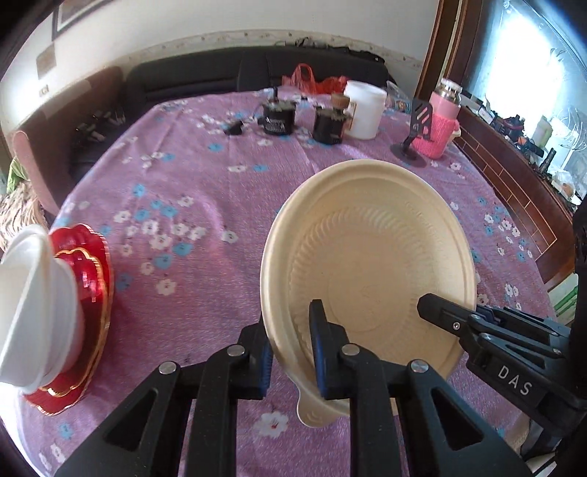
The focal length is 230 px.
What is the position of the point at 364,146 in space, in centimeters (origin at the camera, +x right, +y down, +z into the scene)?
(13.3, -19.0, 37.9)

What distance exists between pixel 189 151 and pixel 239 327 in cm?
30.1

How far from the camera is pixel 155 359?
149 mm

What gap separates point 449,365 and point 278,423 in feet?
0.426

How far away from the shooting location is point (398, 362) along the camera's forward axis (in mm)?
129

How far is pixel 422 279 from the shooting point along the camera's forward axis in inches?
5.74

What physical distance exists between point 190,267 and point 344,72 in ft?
4.810

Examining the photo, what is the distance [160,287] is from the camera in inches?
7.43

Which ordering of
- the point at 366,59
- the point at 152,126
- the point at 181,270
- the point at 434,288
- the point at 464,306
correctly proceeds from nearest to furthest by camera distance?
the point at 464,306, the point at 434,288, the point at 181,270, the point at 152,126, the point at 366,59

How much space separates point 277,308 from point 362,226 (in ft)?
0.271

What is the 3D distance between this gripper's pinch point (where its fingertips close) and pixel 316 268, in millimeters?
26

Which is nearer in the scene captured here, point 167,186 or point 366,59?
point 167,186

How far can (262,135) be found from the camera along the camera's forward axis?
0.372m

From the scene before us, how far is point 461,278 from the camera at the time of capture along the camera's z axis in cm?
12.5

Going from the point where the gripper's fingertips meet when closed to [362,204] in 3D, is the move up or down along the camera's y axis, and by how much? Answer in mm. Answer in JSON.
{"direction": "up", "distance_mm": 62}

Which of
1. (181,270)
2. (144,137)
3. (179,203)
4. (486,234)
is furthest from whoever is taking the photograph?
(144,137)

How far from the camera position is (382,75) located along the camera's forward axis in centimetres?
107.7

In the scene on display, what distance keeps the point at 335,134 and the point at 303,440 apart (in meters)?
0.418

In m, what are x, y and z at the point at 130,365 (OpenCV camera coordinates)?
(-0.143, 0.104, 0.139)

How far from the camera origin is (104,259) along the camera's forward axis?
0.509ft

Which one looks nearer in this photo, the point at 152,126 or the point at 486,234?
the point at 486,234

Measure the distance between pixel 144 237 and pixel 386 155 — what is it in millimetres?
414

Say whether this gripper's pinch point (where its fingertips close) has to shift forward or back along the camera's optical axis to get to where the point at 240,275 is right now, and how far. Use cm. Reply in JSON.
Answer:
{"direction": "forward", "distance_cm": 7.6}

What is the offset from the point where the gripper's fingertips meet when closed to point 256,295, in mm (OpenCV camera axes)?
(-32, 8, 66)

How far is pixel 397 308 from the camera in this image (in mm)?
144

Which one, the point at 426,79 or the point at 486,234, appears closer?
the point at 486,234

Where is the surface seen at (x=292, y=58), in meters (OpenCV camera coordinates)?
(-0.007, -1.142, 1.008)
